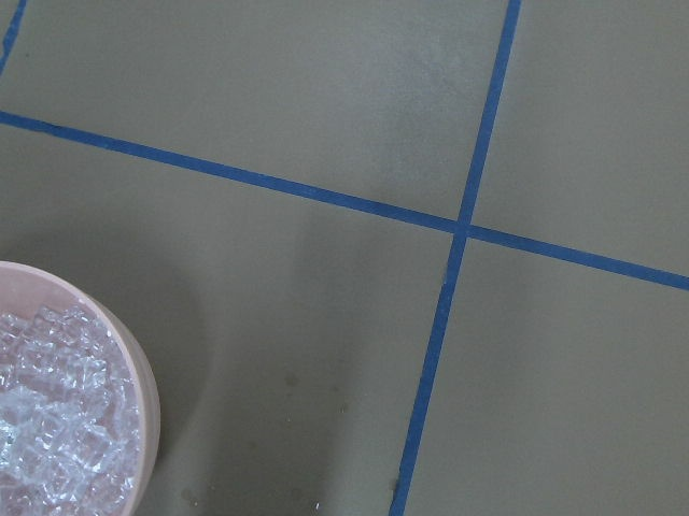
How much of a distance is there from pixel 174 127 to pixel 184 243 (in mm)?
96

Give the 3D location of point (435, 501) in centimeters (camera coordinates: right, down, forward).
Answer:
(6.3, 17.2, 34.8)

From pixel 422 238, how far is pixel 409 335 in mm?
74

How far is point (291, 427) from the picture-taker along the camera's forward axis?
35.9 cm

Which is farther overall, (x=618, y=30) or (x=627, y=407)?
(x=618, y=30)

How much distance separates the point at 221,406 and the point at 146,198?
0.171 m

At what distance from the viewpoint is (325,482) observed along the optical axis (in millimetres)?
352

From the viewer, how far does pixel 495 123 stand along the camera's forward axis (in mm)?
392

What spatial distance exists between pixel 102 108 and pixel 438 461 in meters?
0.378

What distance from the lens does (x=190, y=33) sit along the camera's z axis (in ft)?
1.355

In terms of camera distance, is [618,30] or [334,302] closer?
[334,302]

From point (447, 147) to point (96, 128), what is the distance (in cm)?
28.2

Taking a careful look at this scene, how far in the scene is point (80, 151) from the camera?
39.9 centimetres

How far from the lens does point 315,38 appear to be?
0.409 m

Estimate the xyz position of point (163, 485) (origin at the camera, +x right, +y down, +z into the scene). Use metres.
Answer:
(-0.130, 0.164, 0.355)

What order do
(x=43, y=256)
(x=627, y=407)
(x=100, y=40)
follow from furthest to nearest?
(x=100, y=40), (x=43, y=256), (x=627, y=407)

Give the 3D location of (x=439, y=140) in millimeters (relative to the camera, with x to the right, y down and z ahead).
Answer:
(74, -91, 391)

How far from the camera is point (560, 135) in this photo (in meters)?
0.389

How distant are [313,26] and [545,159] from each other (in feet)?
0.709

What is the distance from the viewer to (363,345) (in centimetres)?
36.7

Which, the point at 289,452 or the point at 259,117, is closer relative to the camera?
the point at 289,452

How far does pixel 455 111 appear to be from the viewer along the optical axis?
1.295 ft

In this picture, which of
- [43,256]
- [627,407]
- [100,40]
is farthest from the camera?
[100,40]
